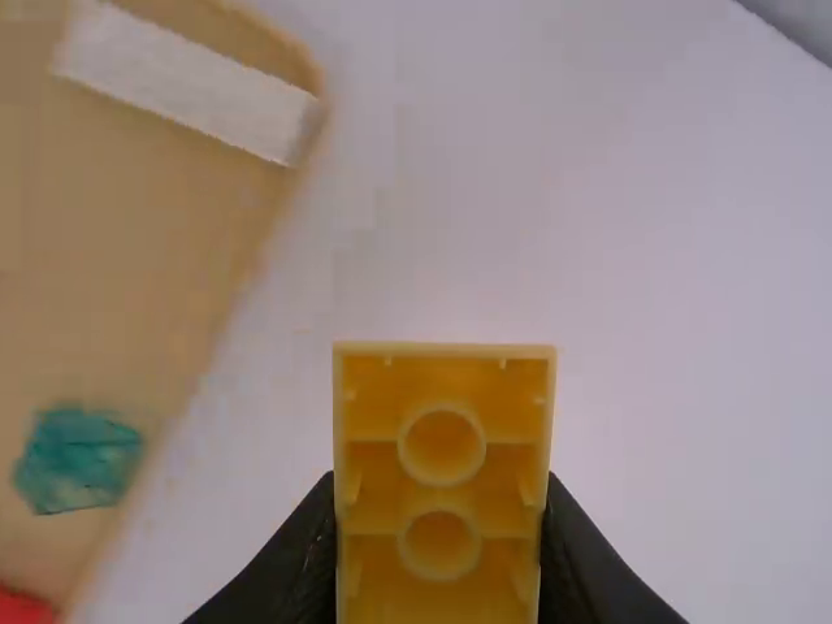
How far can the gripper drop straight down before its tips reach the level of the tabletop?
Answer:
The drop is 15.0cm.
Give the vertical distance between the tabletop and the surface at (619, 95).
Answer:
It's 0.0cm up.
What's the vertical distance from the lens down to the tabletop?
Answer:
The camera is at 24.1cm.
